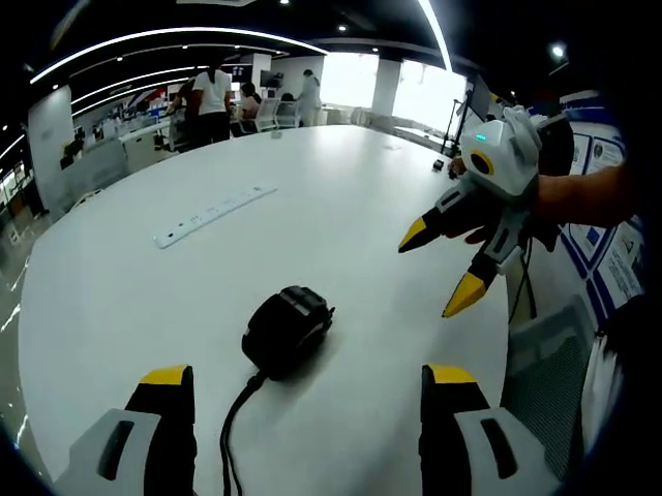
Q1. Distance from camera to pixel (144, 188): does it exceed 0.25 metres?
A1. Yes

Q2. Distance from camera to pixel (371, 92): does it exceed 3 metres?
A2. Yes

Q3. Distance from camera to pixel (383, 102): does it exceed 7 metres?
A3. No

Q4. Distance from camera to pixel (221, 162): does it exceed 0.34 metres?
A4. Yes

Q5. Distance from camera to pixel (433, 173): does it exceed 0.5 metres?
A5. Yes

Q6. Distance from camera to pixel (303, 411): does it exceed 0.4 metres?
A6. No

